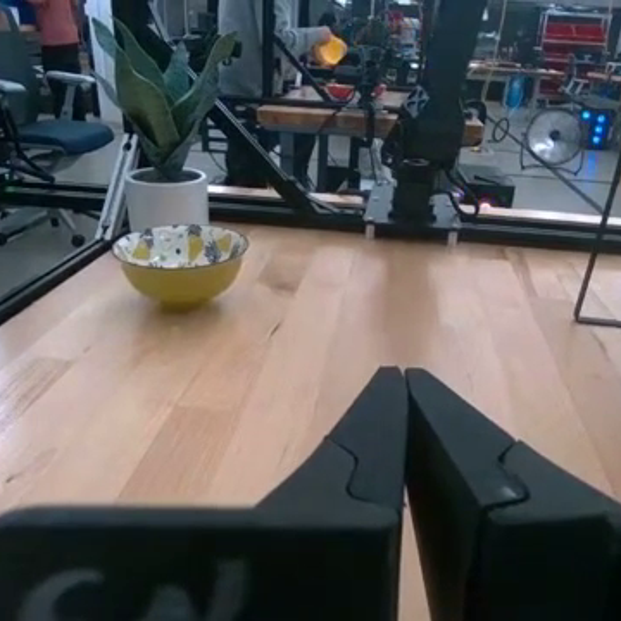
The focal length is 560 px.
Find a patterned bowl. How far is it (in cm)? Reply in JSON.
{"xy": [168, 282], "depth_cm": 50.2}
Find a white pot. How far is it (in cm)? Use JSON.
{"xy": [164, 204], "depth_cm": 65.1}
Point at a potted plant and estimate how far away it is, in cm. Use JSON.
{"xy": [164, 100], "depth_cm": 60.5}
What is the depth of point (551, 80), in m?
4.509
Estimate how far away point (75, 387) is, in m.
0.425
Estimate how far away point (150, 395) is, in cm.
42.2
